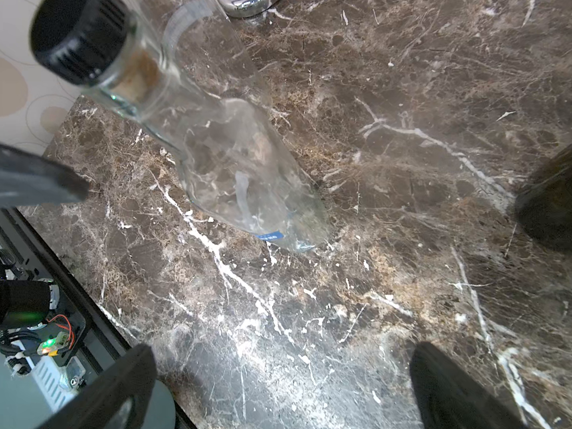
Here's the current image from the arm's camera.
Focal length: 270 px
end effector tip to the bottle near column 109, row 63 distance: 10.3 cm
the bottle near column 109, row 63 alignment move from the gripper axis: 5.0 cm to the left; 8.7 cm up
